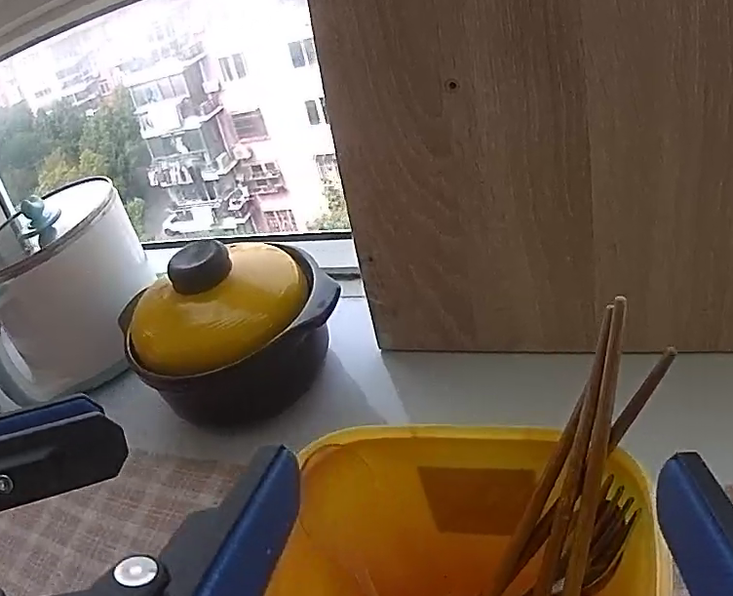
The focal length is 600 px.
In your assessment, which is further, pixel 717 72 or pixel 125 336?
pixel 125 336

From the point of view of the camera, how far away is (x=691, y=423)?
35.3cm

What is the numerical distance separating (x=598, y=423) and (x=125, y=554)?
13.88 inches

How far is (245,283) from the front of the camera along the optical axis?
441 mm

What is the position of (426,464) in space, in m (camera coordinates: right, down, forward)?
(0.024, 0.069, 0.241)

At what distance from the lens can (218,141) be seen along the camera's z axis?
60.1 cm

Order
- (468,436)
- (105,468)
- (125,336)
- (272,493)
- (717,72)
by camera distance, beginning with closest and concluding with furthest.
(272,493), (105,468), (468,436), (717,72), (125,336)

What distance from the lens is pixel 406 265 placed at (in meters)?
0.443

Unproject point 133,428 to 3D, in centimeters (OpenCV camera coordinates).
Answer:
(-20.8, 11.2, 49.1)

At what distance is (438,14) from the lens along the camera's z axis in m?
0.339

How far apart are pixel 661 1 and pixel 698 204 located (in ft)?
0.443

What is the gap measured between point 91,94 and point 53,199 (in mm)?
128

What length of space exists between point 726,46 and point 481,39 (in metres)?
0.151

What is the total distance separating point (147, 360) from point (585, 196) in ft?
1.096

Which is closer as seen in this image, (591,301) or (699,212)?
(699,212)

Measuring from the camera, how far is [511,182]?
0.382m

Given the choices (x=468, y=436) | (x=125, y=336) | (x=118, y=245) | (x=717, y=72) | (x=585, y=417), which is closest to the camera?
(x=585, y=417)

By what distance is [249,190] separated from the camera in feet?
2.054

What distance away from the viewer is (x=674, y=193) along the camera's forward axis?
1.134 feet

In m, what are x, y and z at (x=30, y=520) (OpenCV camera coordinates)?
(-0.292, 0.183, 0.426)

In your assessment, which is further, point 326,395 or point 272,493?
point 326,395

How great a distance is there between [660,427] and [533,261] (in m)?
0.145

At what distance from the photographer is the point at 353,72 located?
37.9cm
